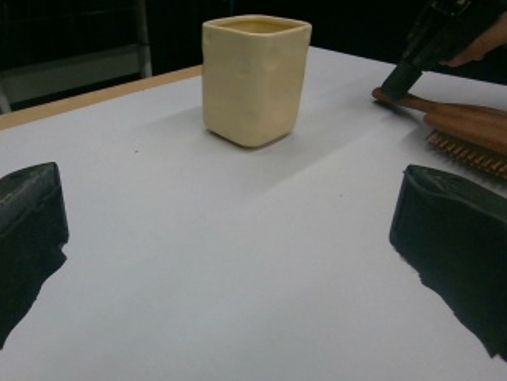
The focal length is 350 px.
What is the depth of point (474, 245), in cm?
6.6
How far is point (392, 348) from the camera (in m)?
0.178
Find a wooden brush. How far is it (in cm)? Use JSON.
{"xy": [487, 137], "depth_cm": 30.4}
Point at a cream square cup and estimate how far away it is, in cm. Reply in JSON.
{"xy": [254, 43], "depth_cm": 28.5}
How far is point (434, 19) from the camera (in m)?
0.369
